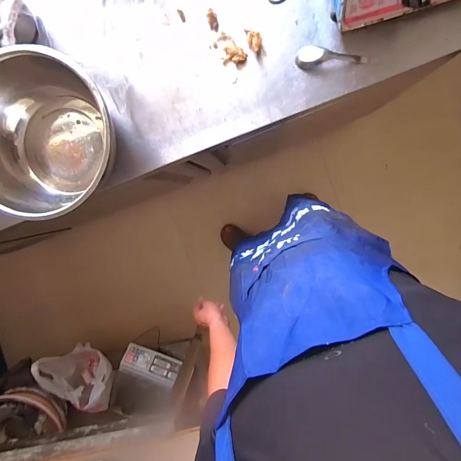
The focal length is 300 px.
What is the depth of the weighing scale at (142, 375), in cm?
139.2
